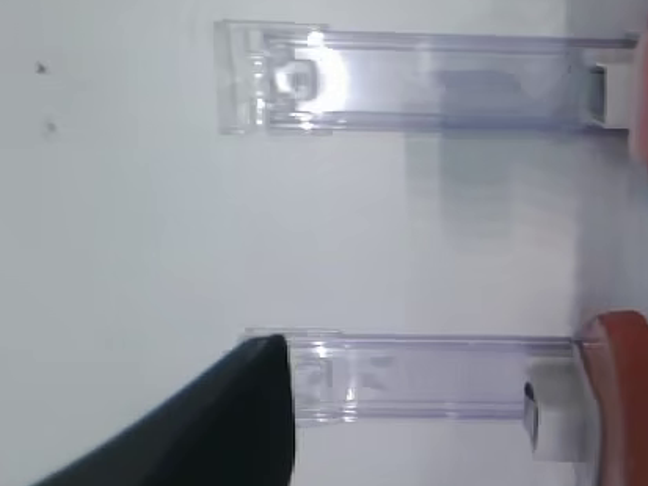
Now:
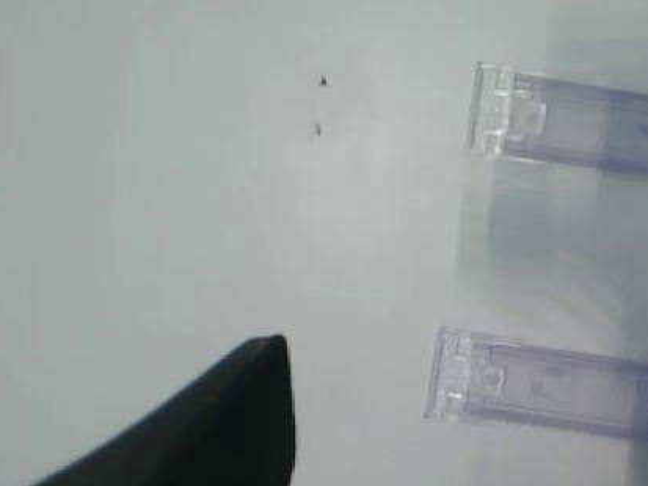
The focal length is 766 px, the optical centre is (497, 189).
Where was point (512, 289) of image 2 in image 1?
[313, 276]
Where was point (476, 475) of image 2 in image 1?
[311, 476]
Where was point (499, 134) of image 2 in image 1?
[263, 103]
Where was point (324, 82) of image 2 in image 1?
[42, 69]
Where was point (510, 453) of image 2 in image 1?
[344, 449]
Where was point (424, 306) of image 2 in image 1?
[217, 308]
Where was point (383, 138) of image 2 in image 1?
[127, 126]
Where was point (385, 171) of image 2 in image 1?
[138, 164]
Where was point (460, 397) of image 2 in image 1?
hidden
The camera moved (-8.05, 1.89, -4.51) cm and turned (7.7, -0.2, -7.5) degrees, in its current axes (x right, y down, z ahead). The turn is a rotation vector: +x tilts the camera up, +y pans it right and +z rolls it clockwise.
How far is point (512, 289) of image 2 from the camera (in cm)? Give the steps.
Match in image 1: (313, 276)
Lens distortion: small
With the camera's turn undone = (313, 276) rotated by (-7.7, 0.2, 7.5) degrees = (295, 357)
Parallax in x = 295 - 512 = -217 px
Pixels from centre = 295 - 497 = -202 px
Depth = (focal length * move right - pixels from centre * move ahead) / parallax = (766 * (-8.05) - (-202) * (-4.51)) / (-217) = (-6166.3 - 911.02) / (-217) = -7077.32 / (-217) = 32.6 cm
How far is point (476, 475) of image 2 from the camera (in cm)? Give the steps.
Match in image 1: (311, 476)
Lens distortion: small
With the camera's turn undone = (311, 476) rotated by (-7.7, 0.2, 7.5) degrees = (258, 571)
Parallax in x = 258 - 476 = -218 px
Pixels from centre = 258 - 497 = -239 px
Depth = (focal length * move right - pixels from centre * move ahead) / parallax = (766 * (-8.05) - (-239) * (-4.51)) / (-218) = (-6166.3 - 1077.89) / (-218) = -7244.19 / (-218) = 33.2 cm
